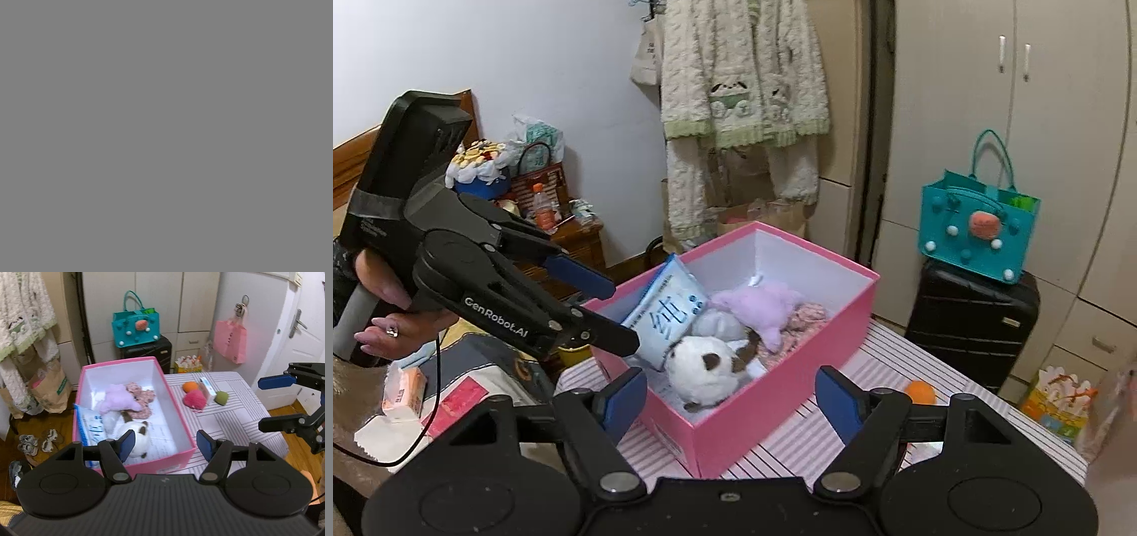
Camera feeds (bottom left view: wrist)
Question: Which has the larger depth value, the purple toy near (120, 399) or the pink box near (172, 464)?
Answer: The more distant is the purple toy.

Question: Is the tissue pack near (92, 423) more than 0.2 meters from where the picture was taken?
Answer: Yes

